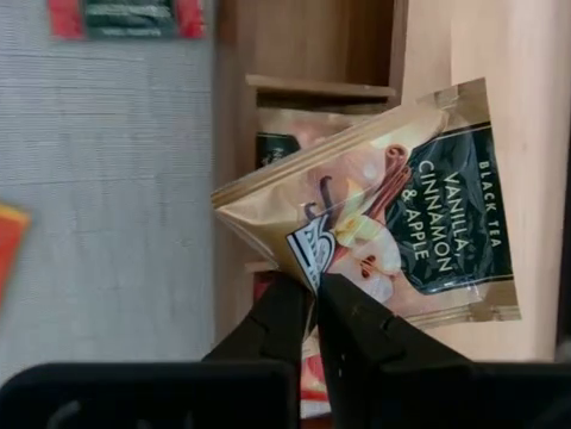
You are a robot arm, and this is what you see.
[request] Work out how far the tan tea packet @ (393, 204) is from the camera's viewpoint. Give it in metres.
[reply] About 0.108 metres
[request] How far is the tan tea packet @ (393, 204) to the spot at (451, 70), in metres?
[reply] About 0.189 metres
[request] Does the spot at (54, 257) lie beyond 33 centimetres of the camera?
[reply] No
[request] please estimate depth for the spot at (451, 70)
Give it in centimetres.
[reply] About 25.5 centimetres
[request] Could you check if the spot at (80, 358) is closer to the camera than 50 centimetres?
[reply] Yes
